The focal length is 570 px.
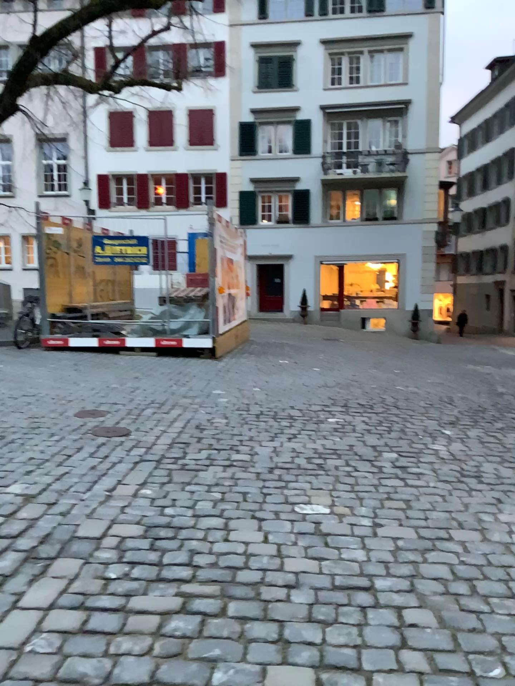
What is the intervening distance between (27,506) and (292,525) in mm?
1482

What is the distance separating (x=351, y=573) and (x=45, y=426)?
10.3 ft

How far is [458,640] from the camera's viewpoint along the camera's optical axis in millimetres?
2078

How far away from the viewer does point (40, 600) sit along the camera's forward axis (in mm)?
2279

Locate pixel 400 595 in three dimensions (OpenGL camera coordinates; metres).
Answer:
(0.60, -1.08, -2.36)

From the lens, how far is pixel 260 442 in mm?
4539

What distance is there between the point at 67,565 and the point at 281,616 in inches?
40.1

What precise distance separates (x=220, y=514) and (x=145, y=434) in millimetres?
1660

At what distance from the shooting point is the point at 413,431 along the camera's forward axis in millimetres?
4867

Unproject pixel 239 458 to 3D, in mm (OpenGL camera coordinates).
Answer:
(-129, -894, -4129)

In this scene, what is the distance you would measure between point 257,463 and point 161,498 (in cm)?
89

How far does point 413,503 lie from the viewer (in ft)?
10.9

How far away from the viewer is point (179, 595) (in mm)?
2336

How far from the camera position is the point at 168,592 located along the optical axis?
2.36 m

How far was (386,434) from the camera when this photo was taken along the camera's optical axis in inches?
189

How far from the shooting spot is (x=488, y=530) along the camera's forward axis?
117 inches

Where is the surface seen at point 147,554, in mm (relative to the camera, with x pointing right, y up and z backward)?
(-511, -1031, -2666)
